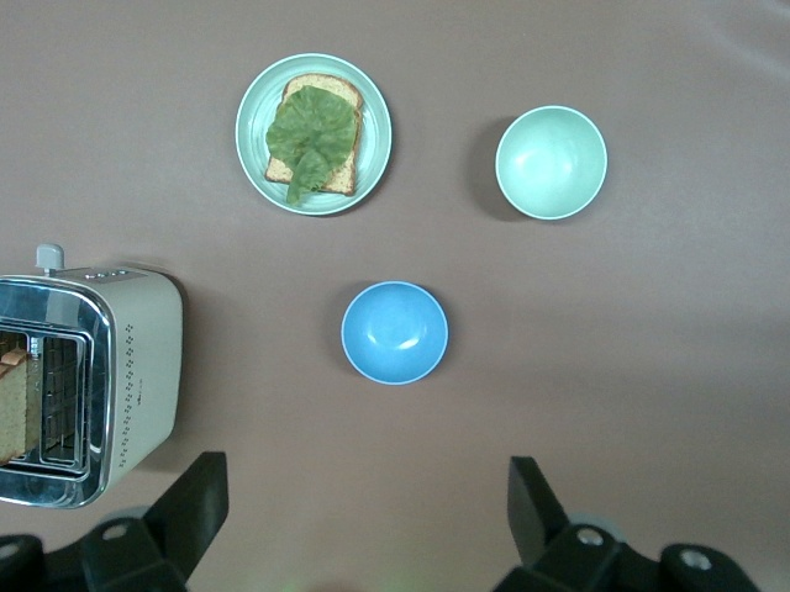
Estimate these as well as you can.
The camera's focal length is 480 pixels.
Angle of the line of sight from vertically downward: 7 deg
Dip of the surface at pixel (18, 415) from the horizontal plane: 82 deg
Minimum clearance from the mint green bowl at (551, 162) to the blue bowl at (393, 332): 6.1 inches
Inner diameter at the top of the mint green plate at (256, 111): 7.5 inches
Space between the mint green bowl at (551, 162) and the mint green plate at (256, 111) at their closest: 5.2 inches
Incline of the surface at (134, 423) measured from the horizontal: 89 deg
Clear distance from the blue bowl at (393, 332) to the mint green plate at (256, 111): 4.1 inches
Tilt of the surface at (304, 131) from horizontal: 4 deg
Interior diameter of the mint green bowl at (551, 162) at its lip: 4.9 inches
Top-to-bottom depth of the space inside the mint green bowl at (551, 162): 1.7 inches
